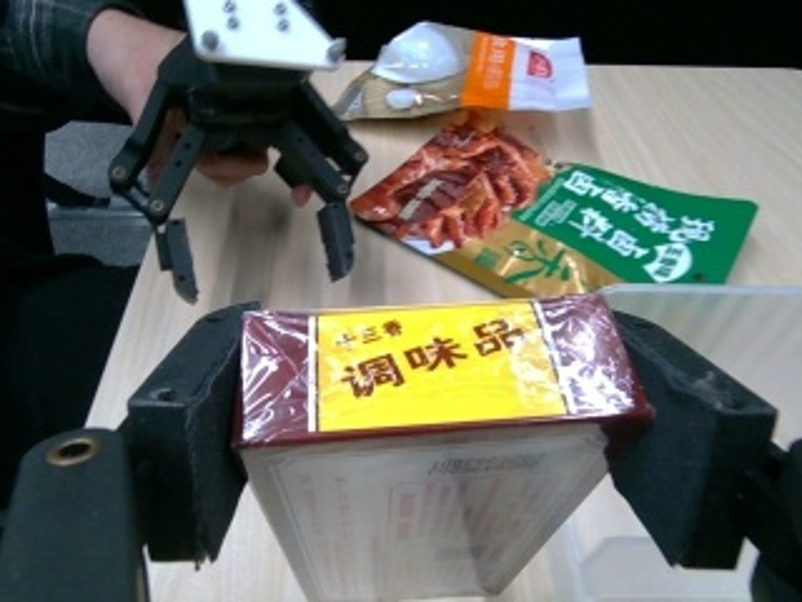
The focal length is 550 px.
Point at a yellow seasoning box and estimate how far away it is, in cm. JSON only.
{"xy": [432, 420], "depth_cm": 6.4}
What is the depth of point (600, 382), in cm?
6.9
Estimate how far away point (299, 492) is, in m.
0.075
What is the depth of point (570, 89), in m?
0.437
